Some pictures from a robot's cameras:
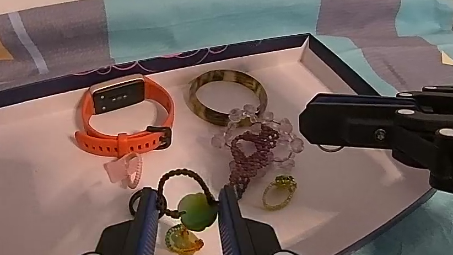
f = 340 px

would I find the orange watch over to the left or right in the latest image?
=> left
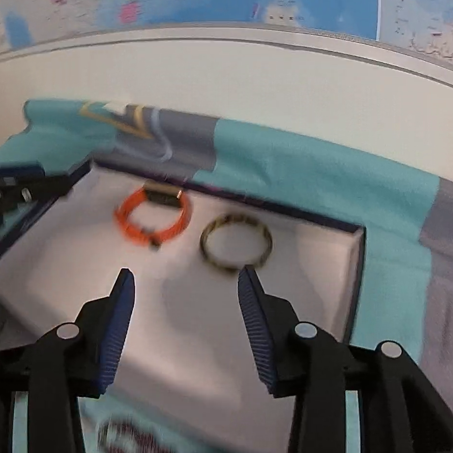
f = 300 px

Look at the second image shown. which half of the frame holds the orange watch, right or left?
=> left
